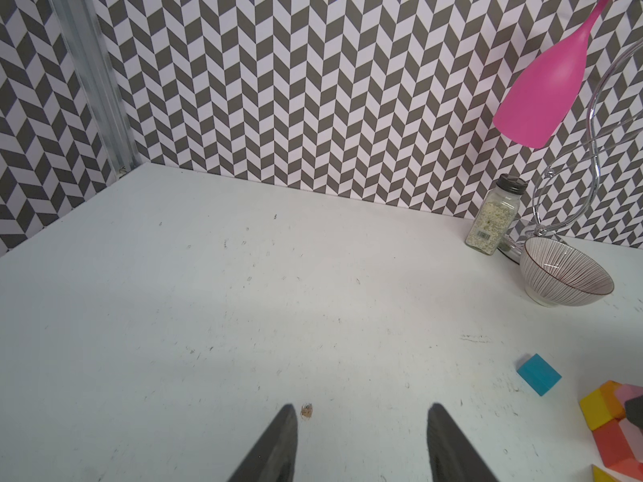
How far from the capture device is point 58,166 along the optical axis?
0.454 m

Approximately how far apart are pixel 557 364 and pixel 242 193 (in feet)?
1.650

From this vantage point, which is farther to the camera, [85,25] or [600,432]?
[85,25]

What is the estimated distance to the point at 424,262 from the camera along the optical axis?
39.3 cm

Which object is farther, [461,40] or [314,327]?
[461,40]

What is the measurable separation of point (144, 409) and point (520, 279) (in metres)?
0.486

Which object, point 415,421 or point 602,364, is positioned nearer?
point 415,421

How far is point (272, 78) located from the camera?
0.465 meters

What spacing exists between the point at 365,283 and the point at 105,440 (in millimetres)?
265

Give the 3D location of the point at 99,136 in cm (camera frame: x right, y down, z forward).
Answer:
(-35.9, -15.7, 51.9)

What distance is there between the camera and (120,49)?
1.553 ft

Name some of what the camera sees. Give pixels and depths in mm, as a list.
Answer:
- bowl (547, 287): 311 mm

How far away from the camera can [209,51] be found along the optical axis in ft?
1.502

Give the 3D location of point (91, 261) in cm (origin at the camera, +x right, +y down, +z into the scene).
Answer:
(-24.9, 2.4, 33.4)

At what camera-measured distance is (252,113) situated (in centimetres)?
49.5

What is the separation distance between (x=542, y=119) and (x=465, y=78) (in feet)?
0.482

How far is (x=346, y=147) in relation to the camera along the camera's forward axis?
50.5cm

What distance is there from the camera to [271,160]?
53.3 cm
